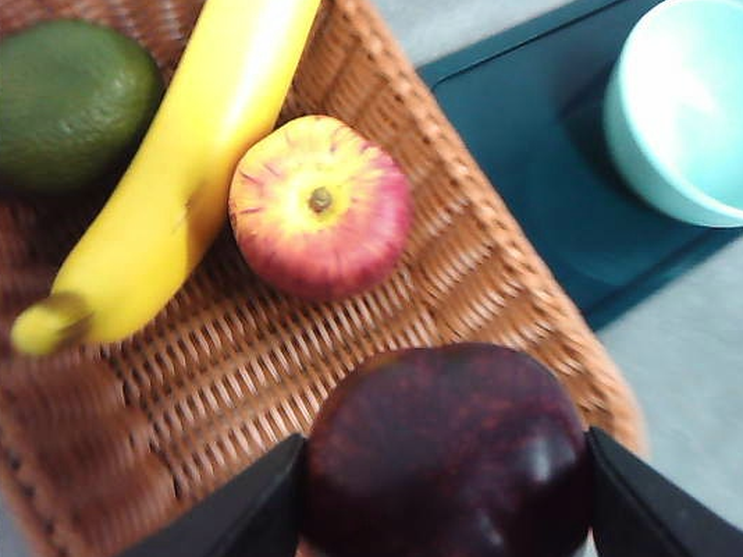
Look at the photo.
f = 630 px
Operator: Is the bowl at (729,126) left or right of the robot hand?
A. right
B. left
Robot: A
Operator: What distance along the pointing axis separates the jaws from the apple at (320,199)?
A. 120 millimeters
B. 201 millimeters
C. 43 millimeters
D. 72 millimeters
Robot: A
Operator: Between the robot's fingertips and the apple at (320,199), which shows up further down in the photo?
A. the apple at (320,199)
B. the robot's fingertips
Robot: B
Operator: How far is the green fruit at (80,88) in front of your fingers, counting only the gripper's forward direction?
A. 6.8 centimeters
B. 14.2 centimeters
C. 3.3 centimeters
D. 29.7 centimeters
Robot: B
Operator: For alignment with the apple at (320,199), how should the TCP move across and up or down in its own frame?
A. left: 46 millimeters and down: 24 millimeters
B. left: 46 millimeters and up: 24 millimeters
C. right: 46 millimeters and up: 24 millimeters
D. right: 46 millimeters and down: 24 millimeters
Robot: B
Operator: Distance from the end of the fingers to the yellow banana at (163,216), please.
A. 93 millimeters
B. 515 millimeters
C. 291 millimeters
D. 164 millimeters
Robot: D
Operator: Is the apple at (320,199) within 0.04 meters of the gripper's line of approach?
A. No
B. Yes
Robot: A
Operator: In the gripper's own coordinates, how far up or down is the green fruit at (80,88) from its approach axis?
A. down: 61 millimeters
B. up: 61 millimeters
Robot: B
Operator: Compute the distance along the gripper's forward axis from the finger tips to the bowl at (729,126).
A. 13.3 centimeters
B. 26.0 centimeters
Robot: B
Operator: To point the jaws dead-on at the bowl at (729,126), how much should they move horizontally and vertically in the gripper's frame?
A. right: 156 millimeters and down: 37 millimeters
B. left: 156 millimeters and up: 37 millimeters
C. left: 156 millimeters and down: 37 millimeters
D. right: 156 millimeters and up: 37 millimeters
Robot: D
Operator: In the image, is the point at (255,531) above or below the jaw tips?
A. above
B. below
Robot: B
